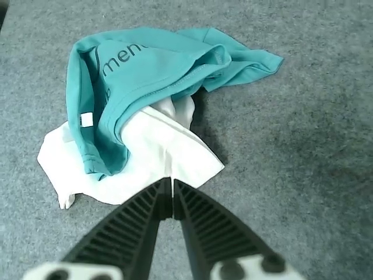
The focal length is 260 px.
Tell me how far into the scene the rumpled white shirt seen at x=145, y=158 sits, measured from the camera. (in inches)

It's about 10.4 inches away.

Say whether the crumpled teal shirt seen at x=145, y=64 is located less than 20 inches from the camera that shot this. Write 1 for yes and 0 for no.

1

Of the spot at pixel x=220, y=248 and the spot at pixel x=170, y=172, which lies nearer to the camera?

I'd say the spot at pixel x=220, y=248.

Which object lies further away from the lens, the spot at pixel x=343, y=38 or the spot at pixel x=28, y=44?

That would be the spot at pixel x=28, y=44.

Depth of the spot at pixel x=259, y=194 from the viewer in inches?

It's roughly 11.2 inches from the lens.

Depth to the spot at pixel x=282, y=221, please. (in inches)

Estimated at 10.7 inches.

